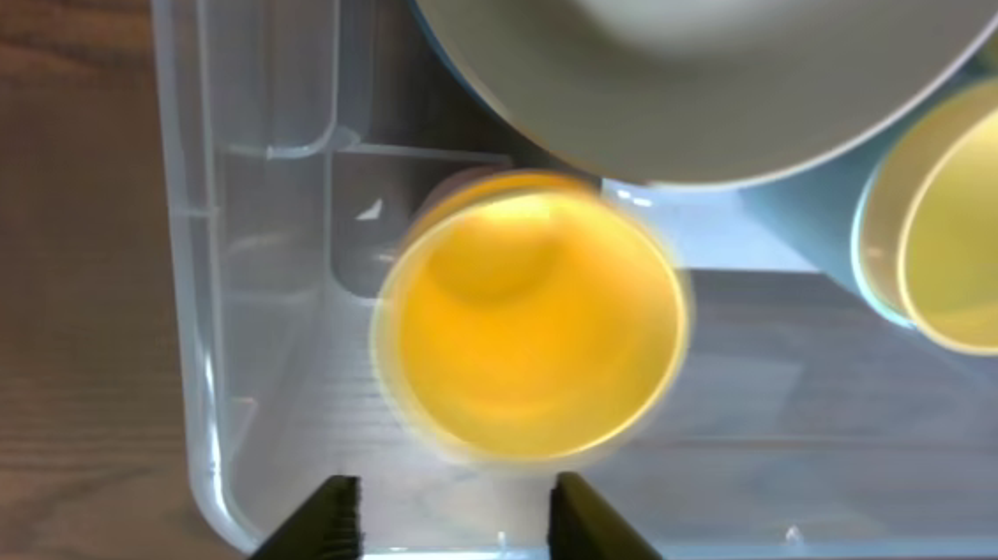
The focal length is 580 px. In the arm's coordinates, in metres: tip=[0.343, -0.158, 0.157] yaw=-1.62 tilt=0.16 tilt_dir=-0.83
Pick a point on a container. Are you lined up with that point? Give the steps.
Container: at (815, 451)
Where the gripper would land: (396, 248)
Gap right in the picture ≈ 0.229 m
Gap up in the picture ≈ -0.118 m
Picture right, in the arm's axes = (cos(yaw), sin(yaw)) = (cos(-1.62), sin(-1.62)) = (-0.049, -0.999)
Picture up, in the arm's axes = (-sin(yaw), cos(yaw)) = (0.999, -0.049)
Move = gap right · picture right + gap up · picture up = 0.229 · (-0.049, -0.999) + (-0.118) · (0.999, -0.049) = (-0.129, -0.223) m
New position = tip + move = (0.343, -0.158) + (-0.129, -0.223) = (0.214, -0.381) m
Distance to move = √((-0.129)² + (-0.223)²) = 0.258 m
Lined up (within 0.02 m)? 0.258 ≥ 0.02, so no
